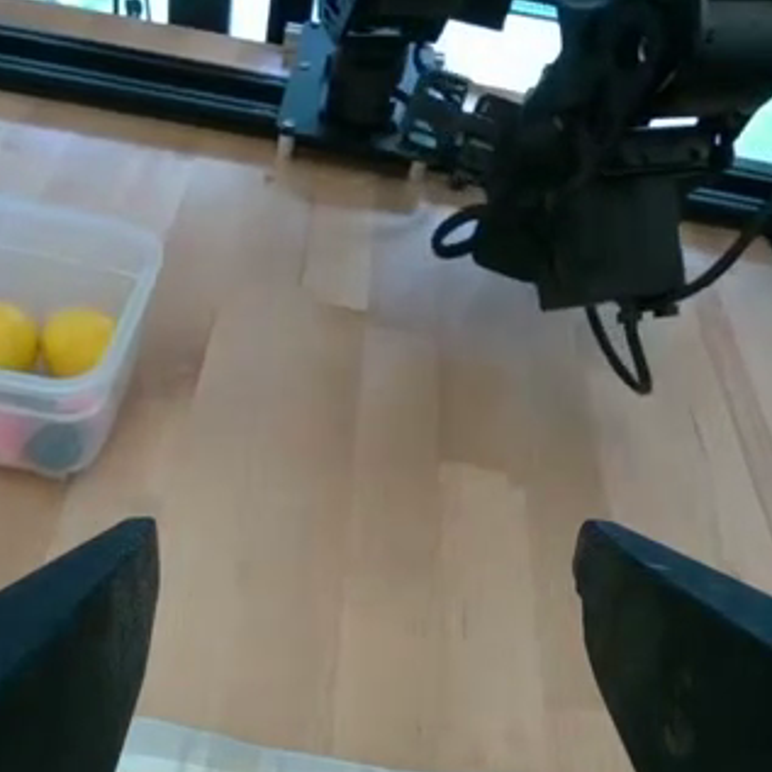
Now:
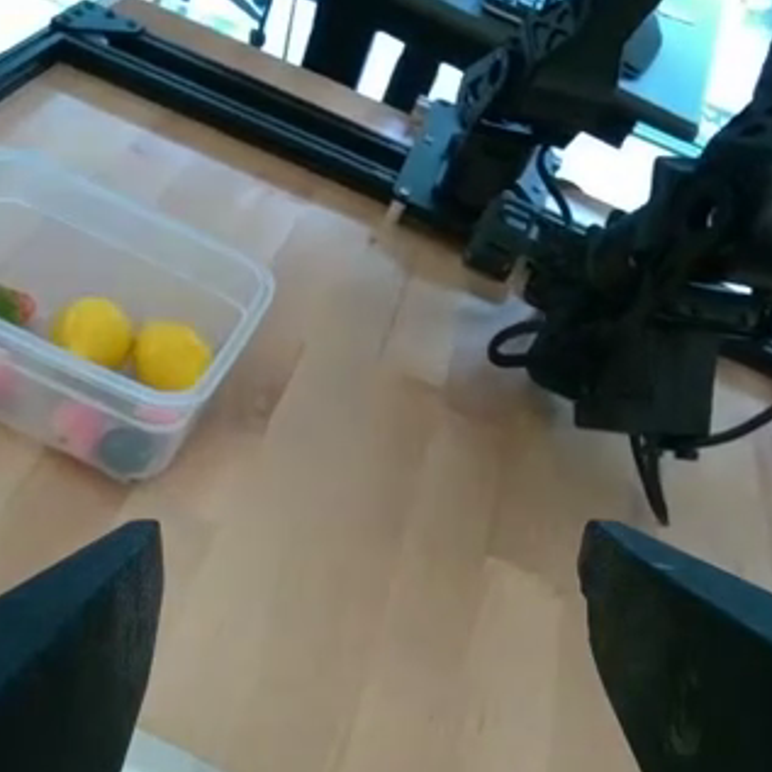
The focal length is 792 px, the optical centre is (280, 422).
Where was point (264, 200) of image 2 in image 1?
[151, 166]
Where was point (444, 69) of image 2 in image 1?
out of view
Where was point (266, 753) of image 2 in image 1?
[257, 705]
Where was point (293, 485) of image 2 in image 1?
[234, 441]
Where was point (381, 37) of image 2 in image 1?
out of view
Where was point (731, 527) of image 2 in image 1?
[678, 377]
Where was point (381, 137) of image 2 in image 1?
[255, 75]
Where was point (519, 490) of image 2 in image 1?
[462, 391]
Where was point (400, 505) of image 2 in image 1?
[345, 434]
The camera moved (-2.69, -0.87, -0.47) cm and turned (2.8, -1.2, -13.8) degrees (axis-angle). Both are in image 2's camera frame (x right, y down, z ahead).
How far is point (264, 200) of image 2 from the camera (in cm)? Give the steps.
In image 1: (151, 166)
Lens distortion: small
Without the rotation = (151, 166) rotated by (-2.8, 1.2, 13.8) degrees = (229, 187)
Shift in x = 229 − 264 = -35 px
Pixels from centre = 229 − 280 = -51 px
Depth = (focal length × move right − pixels from centre × move ahead) / shift = (792 × (-2.69) − (-51) × (-0.47)) / (-35) = (-2130.48 − 23.97) / (-35) = -2154.45 / (-35) = 61.6 cm
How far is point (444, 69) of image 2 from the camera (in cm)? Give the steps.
In image 1: out of view, so can't triangulate
Depth ≈ 86.1 cm
